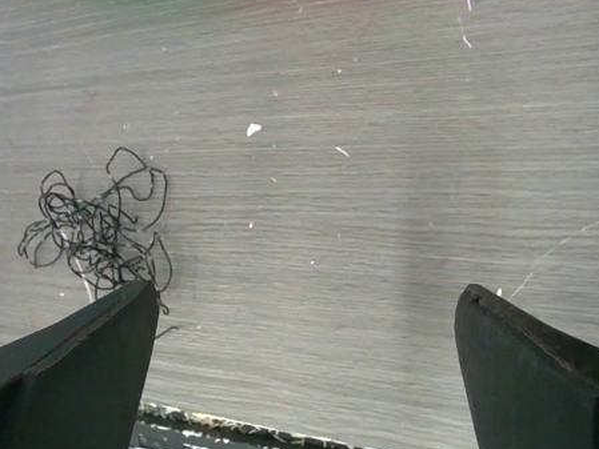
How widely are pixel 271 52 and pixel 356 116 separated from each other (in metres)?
0.076

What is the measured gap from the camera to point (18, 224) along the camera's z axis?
465 mm

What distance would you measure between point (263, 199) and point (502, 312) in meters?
0.268

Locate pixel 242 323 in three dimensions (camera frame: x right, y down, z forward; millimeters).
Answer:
(-37, 64, 376)

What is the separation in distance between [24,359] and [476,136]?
27.9cm

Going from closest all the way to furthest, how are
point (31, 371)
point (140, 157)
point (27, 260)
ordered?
point (31, 371) < point (140, 157) < point (27, 260)

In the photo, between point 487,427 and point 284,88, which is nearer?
point 487,427

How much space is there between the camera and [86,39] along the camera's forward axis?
0.446 meters

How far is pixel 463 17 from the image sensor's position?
32.8cm

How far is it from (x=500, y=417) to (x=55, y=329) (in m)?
0.088

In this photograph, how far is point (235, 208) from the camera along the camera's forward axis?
0.383 metres

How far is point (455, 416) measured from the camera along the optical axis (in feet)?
1.041

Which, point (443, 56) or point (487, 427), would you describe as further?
point (443, 56)

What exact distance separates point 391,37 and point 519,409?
0.283m

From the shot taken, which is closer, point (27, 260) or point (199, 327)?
point (199, 327)

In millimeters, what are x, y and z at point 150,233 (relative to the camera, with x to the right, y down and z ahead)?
(-105, 7, 411)

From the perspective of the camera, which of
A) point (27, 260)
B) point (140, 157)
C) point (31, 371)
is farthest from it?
point (27, 260)

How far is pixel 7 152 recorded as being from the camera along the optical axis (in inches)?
18.72

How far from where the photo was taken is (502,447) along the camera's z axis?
11.2 centimetres

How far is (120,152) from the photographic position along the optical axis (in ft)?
1.398

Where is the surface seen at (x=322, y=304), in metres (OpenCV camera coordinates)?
(0.014, 0.049, 0.354)

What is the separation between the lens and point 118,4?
43.6 cm
